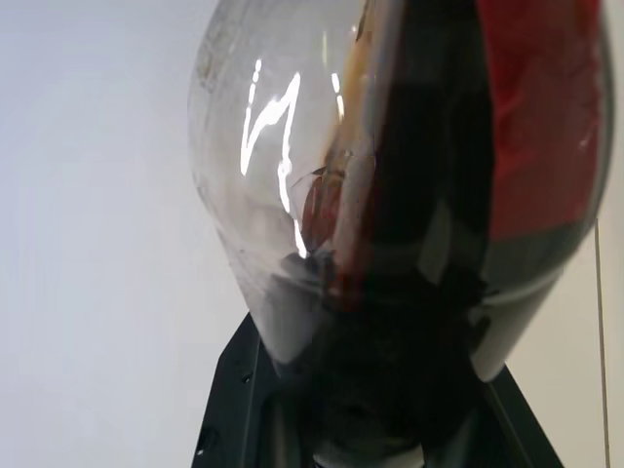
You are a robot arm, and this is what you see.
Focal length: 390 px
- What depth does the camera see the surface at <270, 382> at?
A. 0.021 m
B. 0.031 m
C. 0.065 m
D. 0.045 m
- C. 0.065 m
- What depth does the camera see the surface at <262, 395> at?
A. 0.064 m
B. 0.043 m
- A. 0.064 m
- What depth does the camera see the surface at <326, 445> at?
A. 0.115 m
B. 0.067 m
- B. 0.067 m
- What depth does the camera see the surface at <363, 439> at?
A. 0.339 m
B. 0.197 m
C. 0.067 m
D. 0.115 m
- C. 0.067 m
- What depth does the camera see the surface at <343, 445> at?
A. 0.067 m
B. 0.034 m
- A. 0.067 m
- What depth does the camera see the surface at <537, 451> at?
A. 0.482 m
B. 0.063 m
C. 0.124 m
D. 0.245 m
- B. 0.063 m
